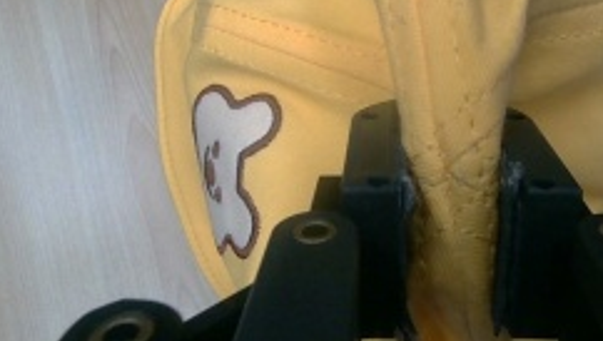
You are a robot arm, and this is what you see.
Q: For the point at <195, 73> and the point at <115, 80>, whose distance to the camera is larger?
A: The point at <115, 80>.
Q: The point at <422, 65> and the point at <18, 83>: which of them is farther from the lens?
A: The point at <18, 83>.
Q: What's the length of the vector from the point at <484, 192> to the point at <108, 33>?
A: 40.9 centimetres.
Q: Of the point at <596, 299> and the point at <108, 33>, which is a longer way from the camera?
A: The point at <108, 33>.
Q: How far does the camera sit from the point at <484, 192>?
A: 8.5 centimetres.
